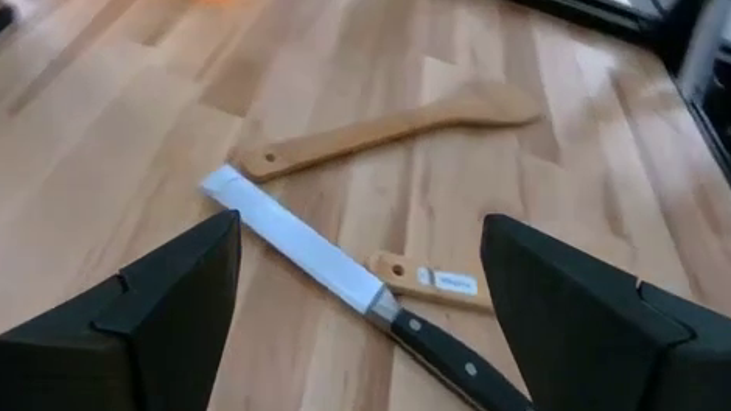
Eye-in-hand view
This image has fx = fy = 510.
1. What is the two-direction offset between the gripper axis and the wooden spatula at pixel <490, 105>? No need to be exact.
Right 6 inches and down 2 inches
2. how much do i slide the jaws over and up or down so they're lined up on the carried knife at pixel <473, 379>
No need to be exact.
Right 3 inches and down 6 inches
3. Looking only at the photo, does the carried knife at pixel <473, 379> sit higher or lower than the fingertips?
Lower
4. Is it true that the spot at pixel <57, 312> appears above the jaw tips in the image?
No
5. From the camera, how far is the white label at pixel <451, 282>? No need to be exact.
12 inches
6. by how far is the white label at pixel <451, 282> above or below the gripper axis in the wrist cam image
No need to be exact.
Down 5 inches
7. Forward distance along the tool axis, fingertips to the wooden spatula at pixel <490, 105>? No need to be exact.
14 inches
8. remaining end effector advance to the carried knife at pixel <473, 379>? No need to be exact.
4 inches
